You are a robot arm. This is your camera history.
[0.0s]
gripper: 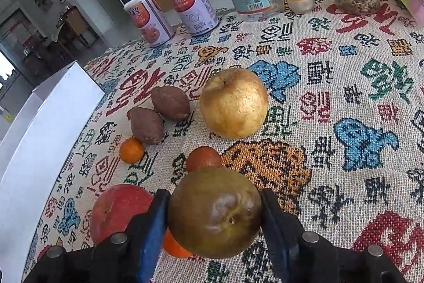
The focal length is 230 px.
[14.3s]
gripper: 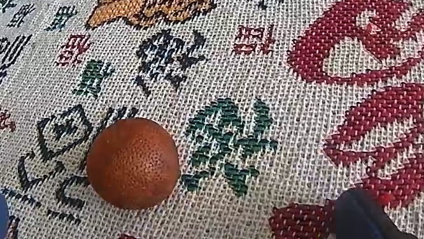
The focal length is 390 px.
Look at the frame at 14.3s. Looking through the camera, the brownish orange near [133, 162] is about 12.0 cm away.
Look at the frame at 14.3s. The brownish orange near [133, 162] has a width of 3.1 cm.
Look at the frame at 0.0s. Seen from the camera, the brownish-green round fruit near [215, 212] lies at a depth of 9.1 cm.
